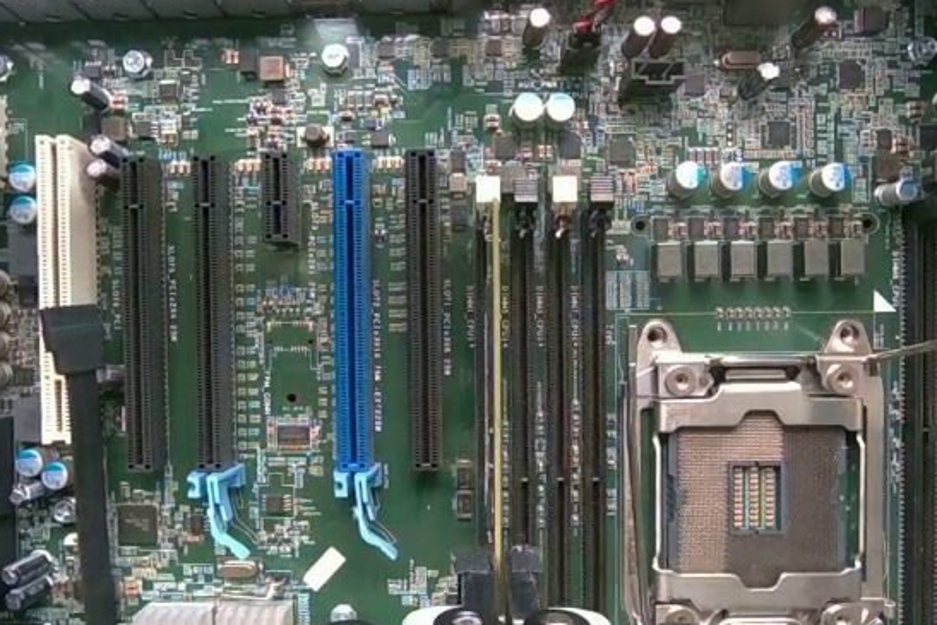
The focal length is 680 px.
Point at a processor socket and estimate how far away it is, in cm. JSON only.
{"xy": [756, 449], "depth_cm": 19.3}
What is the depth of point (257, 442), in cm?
19.9
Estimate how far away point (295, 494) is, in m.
0.199
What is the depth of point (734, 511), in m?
0.194
